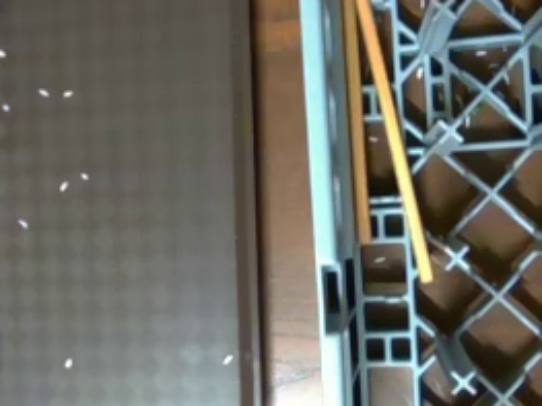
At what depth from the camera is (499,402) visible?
13.87 inches

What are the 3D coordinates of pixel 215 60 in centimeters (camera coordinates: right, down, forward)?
(-3.3, -8.3, 39.4)

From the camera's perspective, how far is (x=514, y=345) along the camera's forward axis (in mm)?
364

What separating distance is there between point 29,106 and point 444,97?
9.75 inches

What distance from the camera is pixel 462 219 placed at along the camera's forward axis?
0.359 meters

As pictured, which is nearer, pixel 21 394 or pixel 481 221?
pixel 481 221

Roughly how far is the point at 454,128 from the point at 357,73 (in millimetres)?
58

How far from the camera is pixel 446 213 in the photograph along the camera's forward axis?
369 mm

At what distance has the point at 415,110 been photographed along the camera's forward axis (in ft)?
1.208

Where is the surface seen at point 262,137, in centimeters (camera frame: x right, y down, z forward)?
(-0.5, -3.8, 39.1)

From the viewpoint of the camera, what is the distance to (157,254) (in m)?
0.399

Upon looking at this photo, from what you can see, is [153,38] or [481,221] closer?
[481,221]

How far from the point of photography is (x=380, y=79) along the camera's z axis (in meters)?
0.354

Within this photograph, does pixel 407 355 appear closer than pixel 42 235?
Yes

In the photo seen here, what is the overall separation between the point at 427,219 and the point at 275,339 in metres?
0.110

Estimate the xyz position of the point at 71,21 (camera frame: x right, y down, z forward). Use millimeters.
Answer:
(-124, -112, 408)

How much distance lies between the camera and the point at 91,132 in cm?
40.6

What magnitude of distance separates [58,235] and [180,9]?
0.157 m

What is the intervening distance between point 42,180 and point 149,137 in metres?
0.075

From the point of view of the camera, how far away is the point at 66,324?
1.338 ft

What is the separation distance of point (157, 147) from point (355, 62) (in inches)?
4.96
